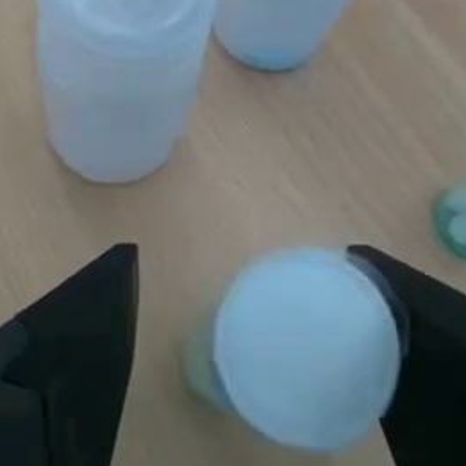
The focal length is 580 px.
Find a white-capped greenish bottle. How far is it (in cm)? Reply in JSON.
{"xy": [295, 347], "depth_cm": 7.9}
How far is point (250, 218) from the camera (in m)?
0.152
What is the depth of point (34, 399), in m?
0.055
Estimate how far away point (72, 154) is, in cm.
14.1
